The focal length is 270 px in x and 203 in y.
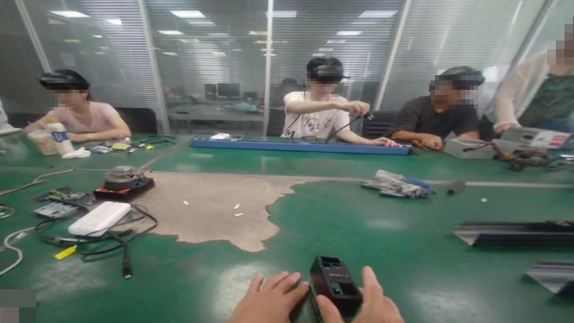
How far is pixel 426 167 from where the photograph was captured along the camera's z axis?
1625 mm

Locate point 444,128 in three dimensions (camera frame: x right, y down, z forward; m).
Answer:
(1.144, -0.295, 2.223)

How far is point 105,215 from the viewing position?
57.5 centimetres

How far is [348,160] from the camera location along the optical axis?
1.55 meters

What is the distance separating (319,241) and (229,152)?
99.4cm

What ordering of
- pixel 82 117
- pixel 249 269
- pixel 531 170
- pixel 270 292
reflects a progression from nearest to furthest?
pixel 270 292, pixel 249 269, pixel 531 170, pixel 82 117

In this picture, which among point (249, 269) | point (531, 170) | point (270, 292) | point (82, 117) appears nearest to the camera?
point (270, 292)

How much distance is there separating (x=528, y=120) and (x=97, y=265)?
2522mm

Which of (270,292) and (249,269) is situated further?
(249,269)

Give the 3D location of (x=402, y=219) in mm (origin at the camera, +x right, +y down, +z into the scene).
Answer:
(306, 210, 732)

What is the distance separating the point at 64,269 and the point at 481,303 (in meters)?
0.75

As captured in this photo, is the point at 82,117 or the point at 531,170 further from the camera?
the point at 82,117

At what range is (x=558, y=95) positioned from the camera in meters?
1.96

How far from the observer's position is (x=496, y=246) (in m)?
0.63

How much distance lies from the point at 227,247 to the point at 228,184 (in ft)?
1.40

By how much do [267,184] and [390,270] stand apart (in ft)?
1.78

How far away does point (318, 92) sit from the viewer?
69.17 inches

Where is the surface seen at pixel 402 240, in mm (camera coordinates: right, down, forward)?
(265, 244, 622)

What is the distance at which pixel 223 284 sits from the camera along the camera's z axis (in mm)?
414

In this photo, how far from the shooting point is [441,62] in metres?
7.90

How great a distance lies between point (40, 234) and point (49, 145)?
3.315 feet

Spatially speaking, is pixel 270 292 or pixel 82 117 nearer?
pixel 270 292

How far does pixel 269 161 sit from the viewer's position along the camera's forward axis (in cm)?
304.0
